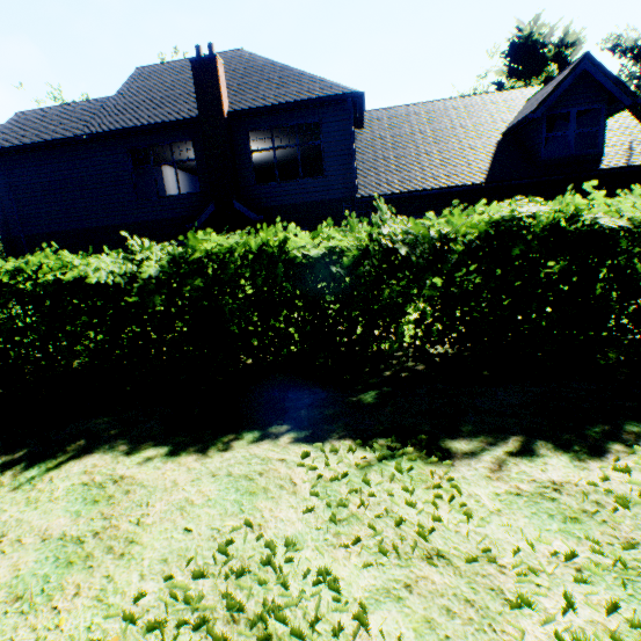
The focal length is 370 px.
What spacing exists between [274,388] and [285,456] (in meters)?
1.88

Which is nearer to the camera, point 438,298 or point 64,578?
point 64,578

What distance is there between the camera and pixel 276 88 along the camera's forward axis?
14619 mm

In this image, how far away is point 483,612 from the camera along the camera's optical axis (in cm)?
225

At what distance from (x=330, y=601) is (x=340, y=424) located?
209 cm

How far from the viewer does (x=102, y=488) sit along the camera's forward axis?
3.45 m

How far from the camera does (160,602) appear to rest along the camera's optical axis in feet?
7.48

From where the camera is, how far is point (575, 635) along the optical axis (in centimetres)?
204

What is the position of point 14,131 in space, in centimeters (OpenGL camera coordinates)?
(-1335, 820, -1608)

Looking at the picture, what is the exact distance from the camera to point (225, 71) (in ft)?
54.8

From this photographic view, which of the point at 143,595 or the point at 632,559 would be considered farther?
the point at 632,559

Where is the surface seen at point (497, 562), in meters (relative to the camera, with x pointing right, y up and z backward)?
(1.24, -1.71, -2.58)

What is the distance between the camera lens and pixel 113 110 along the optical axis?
1580 cm

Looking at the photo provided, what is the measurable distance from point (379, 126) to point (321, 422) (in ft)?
53.8

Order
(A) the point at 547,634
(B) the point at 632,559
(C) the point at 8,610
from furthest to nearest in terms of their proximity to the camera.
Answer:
(B) the point at 632,559, (C) the point at 8,610, (A) the point at 547,634

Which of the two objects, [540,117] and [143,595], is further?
[540,117]

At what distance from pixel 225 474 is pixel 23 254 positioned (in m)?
18.3

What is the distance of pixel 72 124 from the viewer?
51.0 feet

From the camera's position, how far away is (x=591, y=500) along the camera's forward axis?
9.70 feet

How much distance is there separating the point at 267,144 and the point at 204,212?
5881 millimetres

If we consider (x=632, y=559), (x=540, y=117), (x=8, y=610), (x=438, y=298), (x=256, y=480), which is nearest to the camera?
(x=8, y=610)

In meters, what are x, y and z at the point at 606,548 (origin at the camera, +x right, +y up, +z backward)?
(1.99, -1.59, -2.58)

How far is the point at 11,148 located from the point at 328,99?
12920mm
